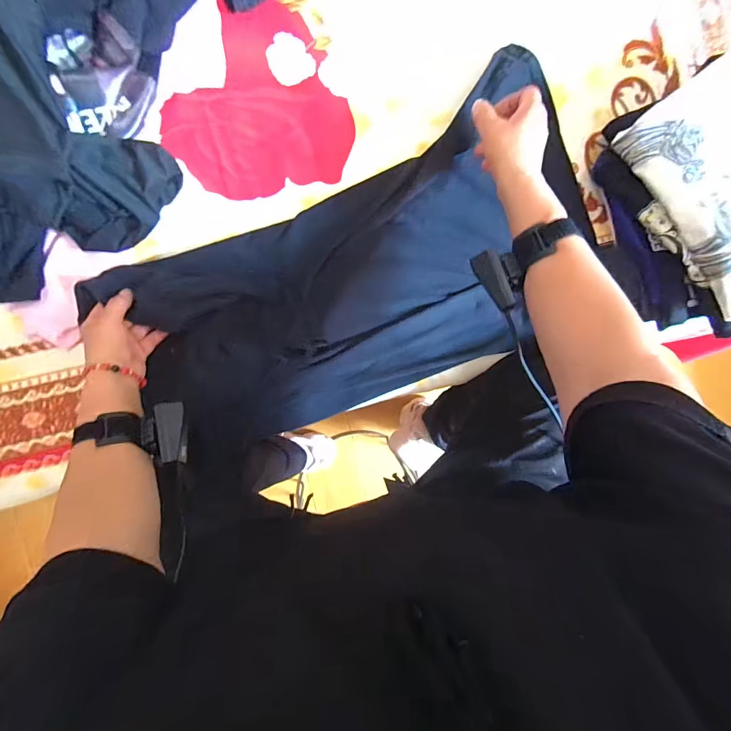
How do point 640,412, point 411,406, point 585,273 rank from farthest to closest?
point 411,406 → point 585,273 → point 640,412

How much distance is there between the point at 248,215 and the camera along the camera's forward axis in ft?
1.554

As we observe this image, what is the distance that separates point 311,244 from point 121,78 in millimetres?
292

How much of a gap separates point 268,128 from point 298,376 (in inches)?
13.68

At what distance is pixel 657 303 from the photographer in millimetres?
505

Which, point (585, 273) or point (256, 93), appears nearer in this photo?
point (585, 273)

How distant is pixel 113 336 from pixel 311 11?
499 millimetres

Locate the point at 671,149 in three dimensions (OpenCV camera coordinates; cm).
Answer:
(36.6, -25.9, 41.9)

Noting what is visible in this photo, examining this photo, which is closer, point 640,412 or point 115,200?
point 640,412

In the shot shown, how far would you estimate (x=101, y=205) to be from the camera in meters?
0.408

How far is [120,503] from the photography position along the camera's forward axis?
13.63 inches

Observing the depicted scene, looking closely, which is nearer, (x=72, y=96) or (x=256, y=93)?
(x=72, y=96)

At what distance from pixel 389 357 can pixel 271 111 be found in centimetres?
37.9

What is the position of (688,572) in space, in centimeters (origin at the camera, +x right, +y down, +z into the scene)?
(18.9, 12.1, 20.5)

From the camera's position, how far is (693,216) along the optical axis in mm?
419

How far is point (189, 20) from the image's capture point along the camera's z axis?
17.92 inches

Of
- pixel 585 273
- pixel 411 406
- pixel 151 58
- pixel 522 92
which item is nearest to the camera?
pixel 585 273

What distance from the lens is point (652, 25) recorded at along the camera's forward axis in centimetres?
52.9

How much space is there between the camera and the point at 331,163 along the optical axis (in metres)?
0.484

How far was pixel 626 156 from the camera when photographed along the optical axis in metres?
0.445

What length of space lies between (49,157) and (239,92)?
0.808ft

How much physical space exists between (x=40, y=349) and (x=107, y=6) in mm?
419

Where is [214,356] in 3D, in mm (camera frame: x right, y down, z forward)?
(-209, -13, 483)
